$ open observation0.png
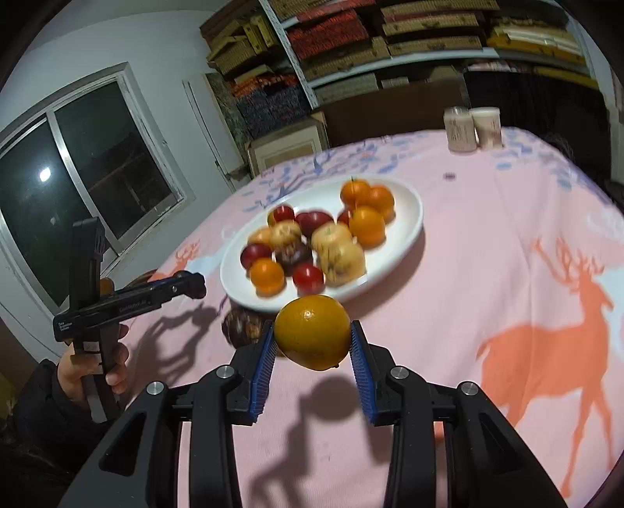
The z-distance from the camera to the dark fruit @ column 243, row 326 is 202 mm.
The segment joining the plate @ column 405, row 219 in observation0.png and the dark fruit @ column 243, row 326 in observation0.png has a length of 205 mm.
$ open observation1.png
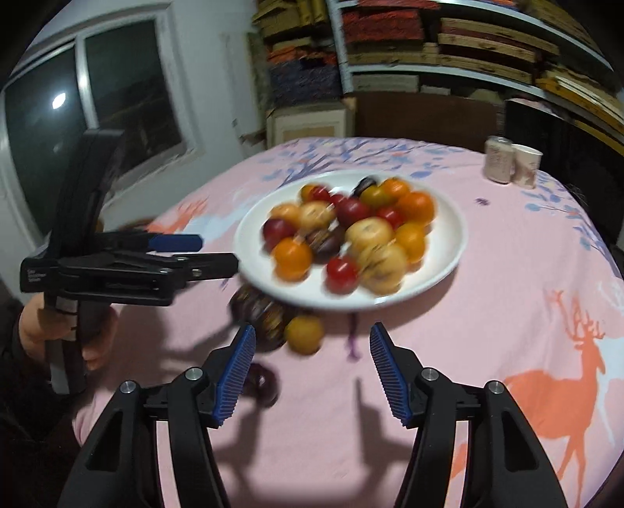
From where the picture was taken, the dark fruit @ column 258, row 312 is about 179 mm away.
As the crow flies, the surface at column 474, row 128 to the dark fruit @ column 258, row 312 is 1379 mm.
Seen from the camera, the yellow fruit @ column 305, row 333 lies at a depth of 172 mm.
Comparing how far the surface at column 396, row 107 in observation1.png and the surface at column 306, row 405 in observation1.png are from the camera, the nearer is the surface at column 306, row 405 in observation1.png.
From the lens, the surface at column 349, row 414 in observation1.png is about 138 mm away.
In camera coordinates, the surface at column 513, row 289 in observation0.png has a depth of 146 mm.
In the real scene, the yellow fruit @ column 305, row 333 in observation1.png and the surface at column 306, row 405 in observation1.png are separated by 54 mm, point to point.
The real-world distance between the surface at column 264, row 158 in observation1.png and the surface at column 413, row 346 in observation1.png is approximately 608 mm.
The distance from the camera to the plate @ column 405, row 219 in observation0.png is 256 mm.
